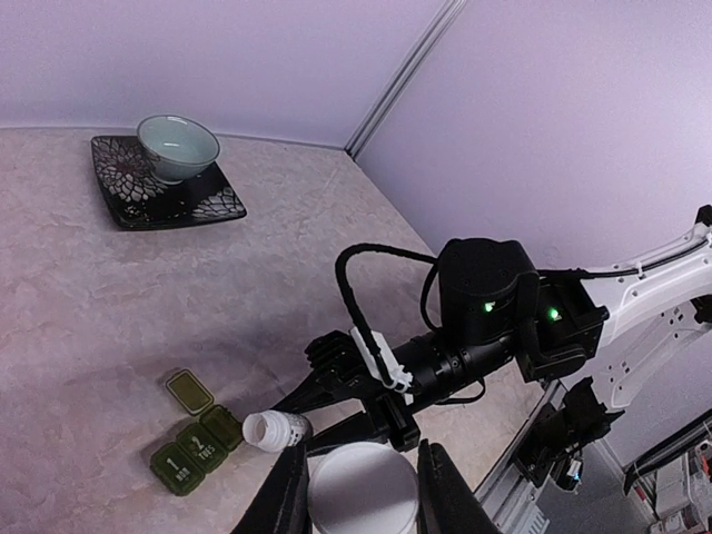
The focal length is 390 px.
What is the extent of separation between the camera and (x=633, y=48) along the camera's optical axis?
0.539 m

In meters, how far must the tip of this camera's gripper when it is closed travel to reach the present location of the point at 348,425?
0.190

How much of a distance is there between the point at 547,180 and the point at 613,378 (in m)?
0.416

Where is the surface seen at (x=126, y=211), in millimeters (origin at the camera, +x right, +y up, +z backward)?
(-277, 67, -413)

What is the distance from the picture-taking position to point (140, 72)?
1.652 ft

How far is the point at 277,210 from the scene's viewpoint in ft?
2.000

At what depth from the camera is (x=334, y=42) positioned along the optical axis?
2.264 ft

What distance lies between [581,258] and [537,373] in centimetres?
51.1

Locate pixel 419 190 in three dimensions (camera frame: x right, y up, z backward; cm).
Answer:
(14.8, 18.1, -90.7)

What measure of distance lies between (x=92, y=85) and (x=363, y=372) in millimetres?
583

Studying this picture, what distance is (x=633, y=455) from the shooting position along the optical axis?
62.3cm

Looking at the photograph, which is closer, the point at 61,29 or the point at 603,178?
the point at 61,29

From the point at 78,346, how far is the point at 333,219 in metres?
0.470

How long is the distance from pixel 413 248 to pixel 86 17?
0.701 metres

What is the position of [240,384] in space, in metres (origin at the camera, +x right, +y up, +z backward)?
(-0.116, -0.117, -0.371)

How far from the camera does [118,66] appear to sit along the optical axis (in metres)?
0.469

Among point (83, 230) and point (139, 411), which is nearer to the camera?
point (139, 411)

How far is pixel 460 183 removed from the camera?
839mm

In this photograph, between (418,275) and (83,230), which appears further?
(418,275)

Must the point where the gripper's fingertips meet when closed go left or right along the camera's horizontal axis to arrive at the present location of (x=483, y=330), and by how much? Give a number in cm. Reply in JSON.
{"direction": "right", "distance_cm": 9.2}

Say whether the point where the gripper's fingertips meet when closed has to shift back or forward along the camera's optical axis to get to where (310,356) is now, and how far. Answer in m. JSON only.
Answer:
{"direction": "forward", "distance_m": 0.132}

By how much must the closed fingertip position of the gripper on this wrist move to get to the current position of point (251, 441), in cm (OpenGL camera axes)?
(-7.9, -7.7, -17.0)

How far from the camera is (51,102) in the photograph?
0.433m

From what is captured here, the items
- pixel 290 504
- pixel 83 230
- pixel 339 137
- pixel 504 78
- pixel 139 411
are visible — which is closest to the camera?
pixel 290 504

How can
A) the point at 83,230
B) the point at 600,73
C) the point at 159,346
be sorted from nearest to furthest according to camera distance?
1. the point at 159,346
2. the point at 83,230
3. the point at 600,73

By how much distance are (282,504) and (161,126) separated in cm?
55.1

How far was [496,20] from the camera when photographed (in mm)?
712
